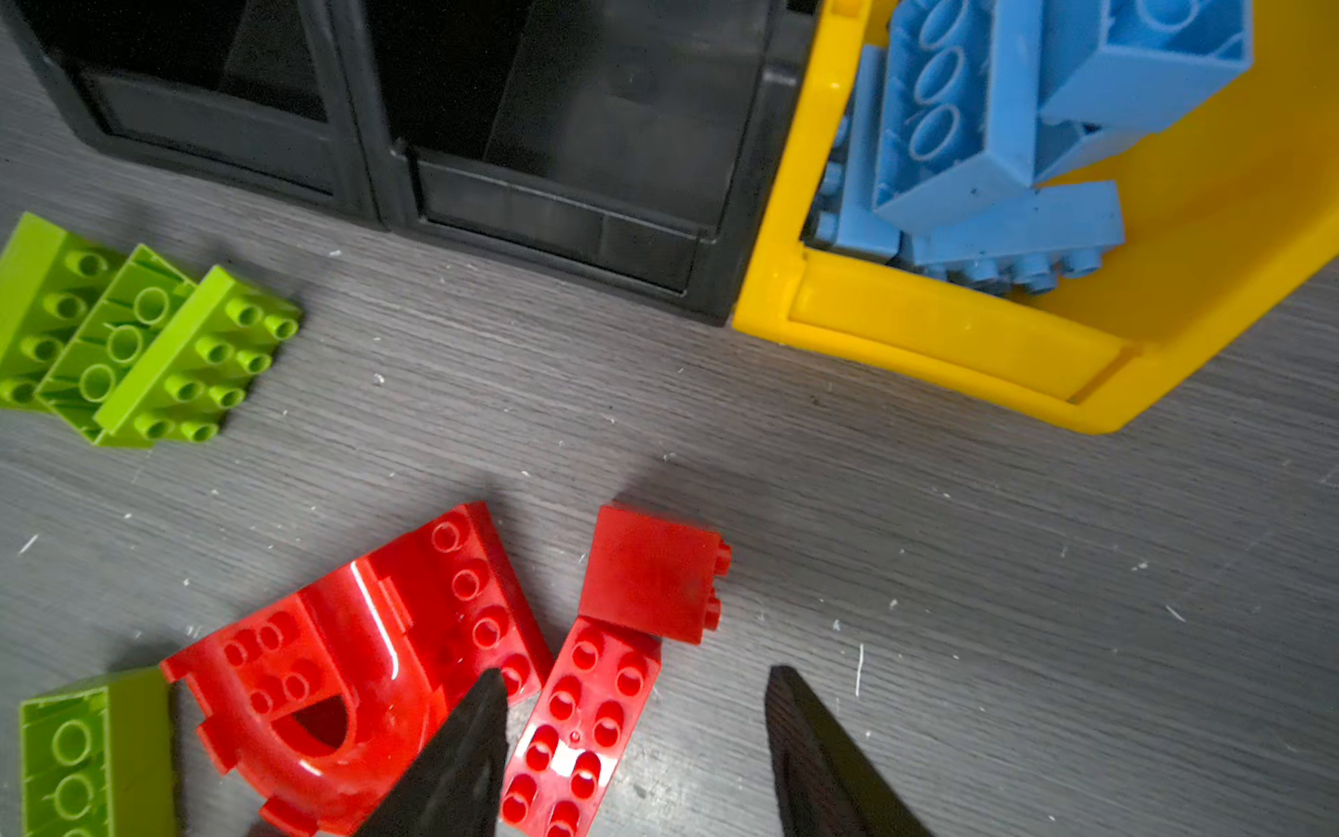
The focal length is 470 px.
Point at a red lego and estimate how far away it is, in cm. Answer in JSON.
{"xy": [607, 669], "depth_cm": 15.3}
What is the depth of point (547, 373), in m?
0.183
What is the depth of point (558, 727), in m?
0.153
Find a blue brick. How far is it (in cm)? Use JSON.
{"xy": [1062, 224], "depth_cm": 14.2}
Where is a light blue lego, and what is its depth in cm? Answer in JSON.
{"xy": [955, 161], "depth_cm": 12.1}
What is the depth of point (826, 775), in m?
0.066
